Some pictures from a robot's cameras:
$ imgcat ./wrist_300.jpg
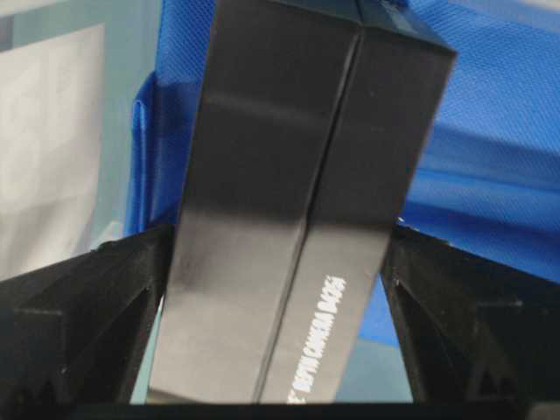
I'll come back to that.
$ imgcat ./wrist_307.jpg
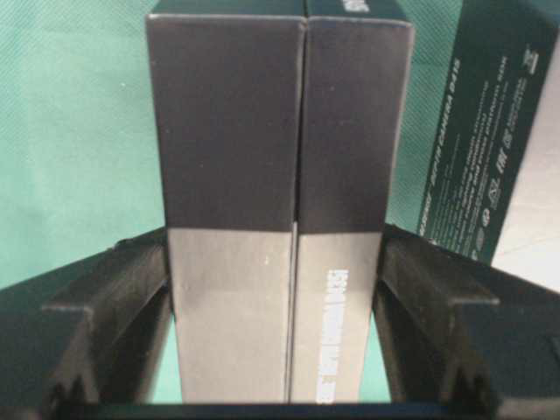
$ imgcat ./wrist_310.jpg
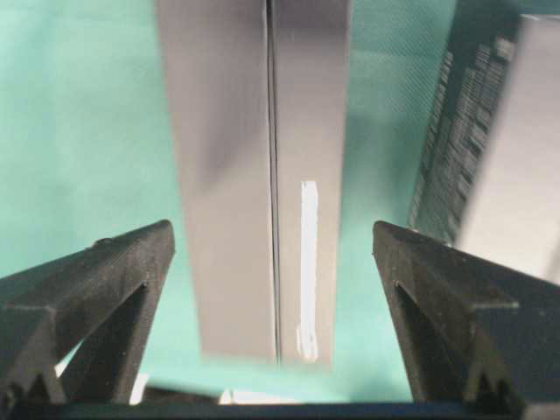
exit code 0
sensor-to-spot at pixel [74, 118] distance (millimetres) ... 284
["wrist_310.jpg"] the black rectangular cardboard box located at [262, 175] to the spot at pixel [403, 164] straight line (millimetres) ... 108
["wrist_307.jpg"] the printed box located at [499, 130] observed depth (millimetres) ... 155
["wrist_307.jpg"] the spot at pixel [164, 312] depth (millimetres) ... 141
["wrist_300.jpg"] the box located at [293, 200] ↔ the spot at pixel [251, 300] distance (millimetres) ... 30
